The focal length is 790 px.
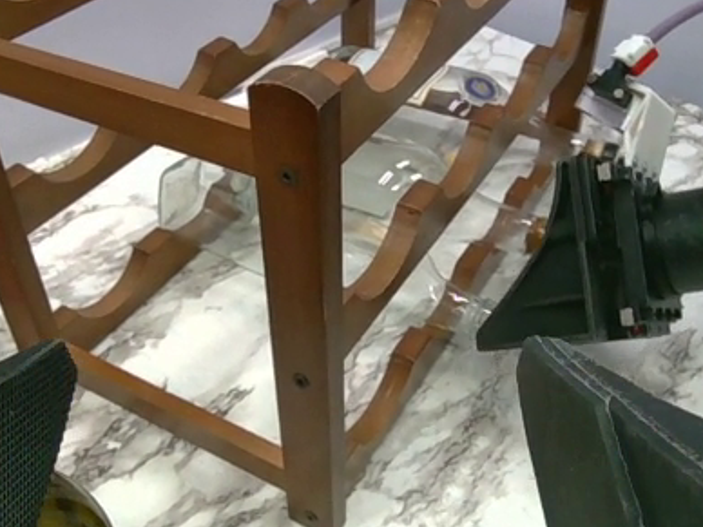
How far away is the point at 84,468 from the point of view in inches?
18.18

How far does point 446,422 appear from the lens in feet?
1.61

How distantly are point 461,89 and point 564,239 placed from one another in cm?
25.5

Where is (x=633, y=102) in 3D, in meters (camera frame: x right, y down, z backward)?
(0.162, -0.093, -0.453)

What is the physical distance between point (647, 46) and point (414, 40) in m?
0.18

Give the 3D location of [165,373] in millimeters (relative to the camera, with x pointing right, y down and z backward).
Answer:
(-124, 73, -519)

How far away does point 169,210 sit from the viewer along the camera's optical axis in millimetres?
593

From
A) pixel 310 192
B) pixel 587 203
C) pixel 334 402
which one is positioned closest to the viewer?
pixel 310 192

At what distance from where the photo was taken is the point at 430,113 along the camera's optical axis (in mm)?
632

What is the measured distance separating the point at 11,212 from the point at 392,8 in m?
0.67

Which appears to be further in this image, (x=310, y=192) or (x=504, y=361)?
(x=504, y=361)

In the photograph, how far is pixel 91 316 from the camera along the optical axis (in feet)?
1.71

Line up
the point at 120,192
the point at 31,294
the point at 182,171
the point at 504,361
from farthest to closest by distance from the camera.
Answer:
the point at 120,192, the point at 182,171, the point at 504,361, the point at 31,294

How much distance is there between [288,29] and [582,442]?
548 millimetres

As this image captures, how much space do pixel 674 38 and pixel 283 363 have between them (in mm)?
655

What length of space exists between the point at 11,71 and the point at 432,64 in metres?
0.18

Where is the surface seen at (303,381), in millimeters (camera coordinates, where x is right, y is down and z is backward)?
(-22, 53, -351)

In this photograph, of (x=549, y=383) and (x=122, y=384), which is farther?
(x=122, y=384)

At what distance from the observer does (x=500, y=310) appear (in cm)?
45.8

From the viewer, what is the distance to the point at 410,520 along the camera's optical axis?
438 mm

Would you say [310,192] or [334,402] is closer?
[310,192]

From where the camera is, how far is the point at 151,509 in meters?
0.44

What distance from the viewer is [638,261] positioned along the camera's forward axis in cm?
40.4
